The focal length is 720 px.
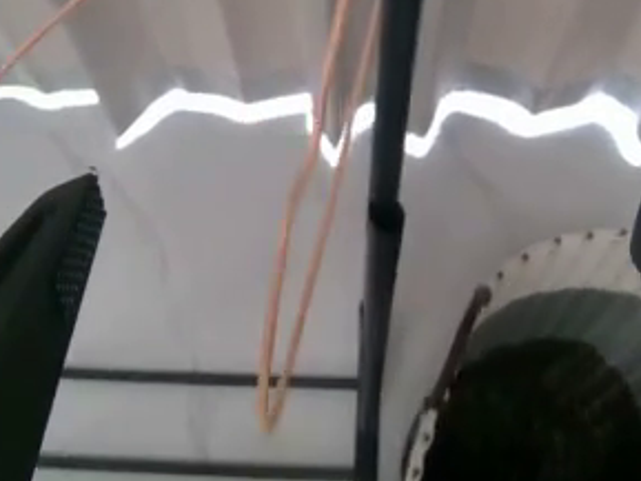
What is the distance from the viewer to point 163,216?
133.3cm

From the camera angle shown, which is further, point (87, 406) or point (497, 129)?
point (497, 129)

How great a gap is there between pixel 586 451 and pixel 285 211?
0.63m

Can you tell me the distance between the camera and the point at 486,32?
3.930 feet

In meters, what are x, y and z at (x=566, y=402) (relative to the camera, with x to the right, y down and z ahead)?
(0.378, 0.249, 1.115)

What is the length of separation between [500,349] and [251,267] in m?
0.46

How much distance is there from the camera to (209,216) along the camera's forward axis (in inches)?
52.35

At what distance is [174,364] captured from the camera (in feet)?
3.98

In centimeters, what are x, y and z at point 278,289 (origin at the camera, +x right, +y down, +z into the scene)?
(-7.4, 8.3, 124.5)

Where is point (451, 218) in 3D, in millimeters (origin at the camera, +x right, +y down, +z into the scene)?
(238, -42, 1320)

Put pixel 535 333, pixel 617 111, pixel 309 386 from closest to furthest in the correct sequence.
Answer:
pixel 535 333 → pixel 309 386 → pixel 617 111

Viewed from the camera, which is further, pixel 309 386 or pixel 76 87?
pixel 76 87

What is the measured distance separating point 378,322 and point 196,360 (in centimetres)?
63.7

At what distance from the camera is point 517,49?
1238mm

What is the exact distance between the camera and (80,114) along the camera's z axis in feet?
4.68

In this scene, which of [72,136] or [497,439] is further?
[72,136]

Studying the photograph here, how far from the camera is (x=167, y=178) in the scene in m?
1.36

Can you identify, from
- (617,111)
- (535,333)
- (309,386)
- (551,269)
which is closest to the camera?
(551,269)

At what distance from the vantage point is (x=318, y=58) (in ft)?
4.12

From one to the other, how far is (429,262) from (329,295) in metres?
0.19

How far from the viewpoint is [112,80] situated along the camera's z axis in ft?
4.27

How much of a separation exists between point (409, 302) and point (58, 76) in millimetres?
807

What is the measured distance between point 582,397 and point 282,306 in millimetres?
501
